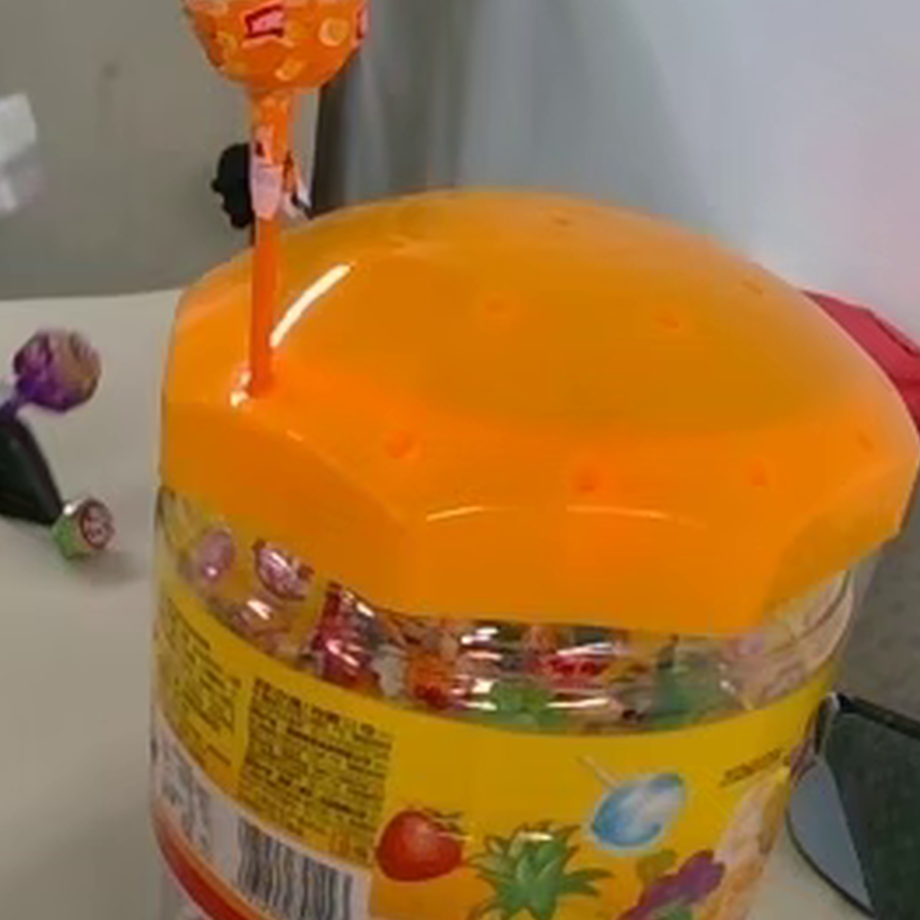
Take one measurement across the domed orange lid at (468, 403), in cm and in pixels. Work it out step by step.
Actual size ≈ 13.5 cm
Edge pixels: (166, 382), (916, 435)
Apparent size = sqrt((916 - 166)^2 + (435 - 382)^2) = 752 px
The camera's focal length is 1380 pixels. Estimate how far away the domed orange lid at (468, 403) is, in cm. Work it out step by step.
Distance from the camera = focal length * actual size / apparent size = 1380 * 13.5 / 752 = 24.8 cm
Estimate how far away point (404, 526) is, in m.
0.222
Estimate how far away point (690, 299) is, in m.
0.250
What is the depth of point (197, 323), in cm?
26.5
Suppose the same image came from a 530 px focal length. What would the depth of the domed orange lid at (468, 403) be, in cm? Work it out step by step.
Distance from the camera = focal length * actual size / apparent size = 530 * 13.5 / 752 = 9.5 cm
